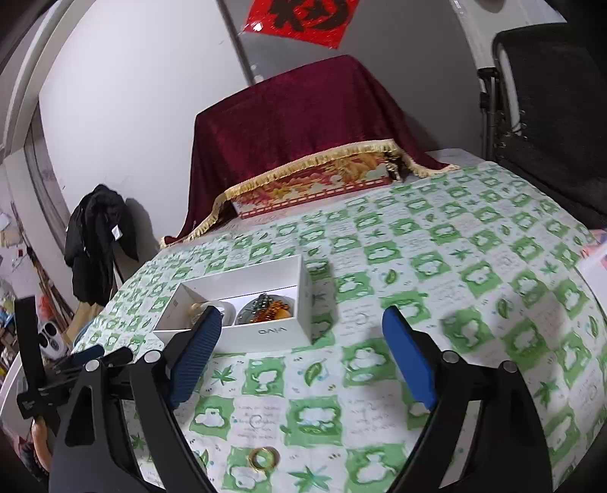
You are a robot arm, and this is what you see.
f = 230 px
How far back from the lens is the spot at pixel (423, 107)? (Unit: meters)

I'd say 0.574 meters.

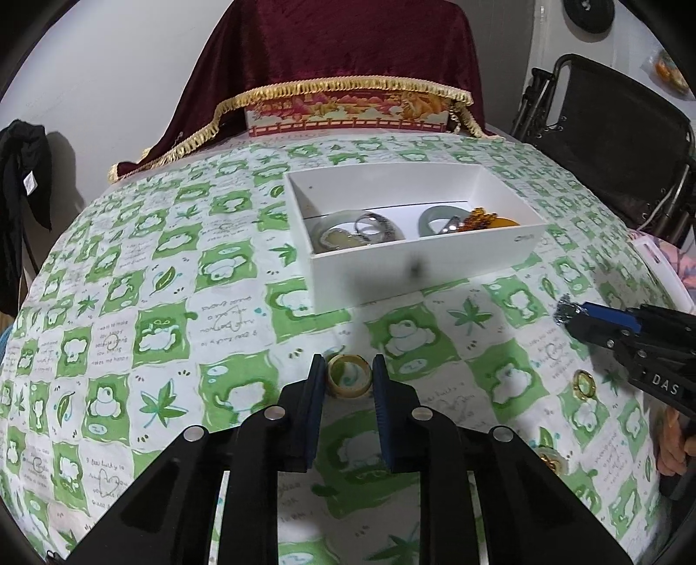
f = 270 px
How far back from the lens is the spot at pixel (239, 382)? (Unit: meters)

I'd say 0.120 meters.

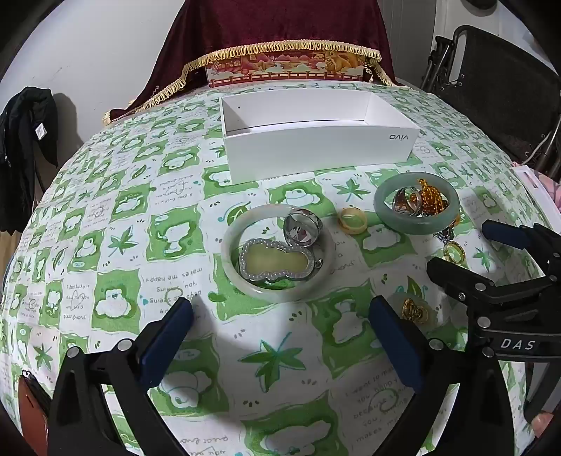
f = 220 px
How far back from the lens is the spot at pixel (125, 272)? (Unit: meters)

I'd say 0.120 meters.

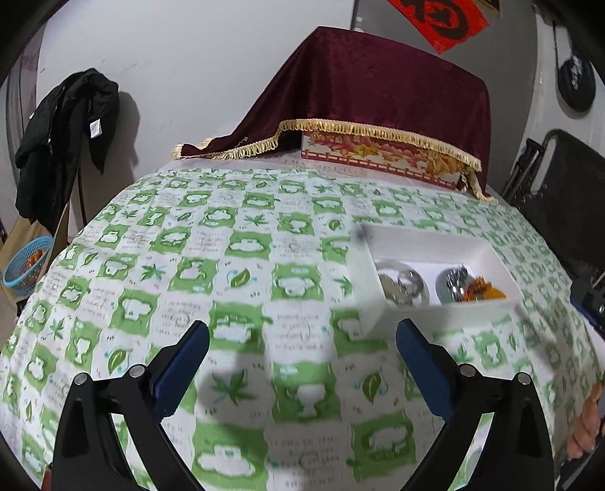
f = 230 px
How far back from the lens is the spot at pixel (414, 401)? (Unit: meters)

I'd say 0.131 meters.

